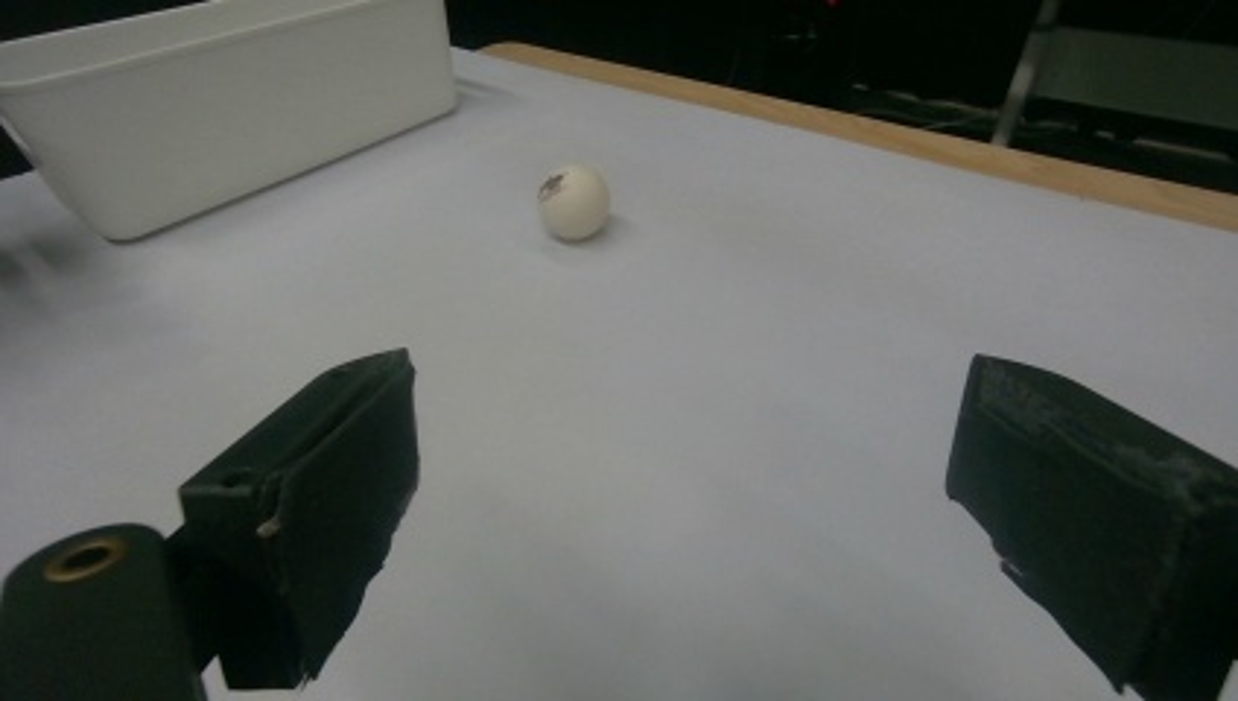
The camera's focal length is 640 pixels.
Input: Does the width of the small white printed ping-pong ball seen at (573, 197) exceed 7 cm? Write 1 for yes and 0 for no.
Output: 0
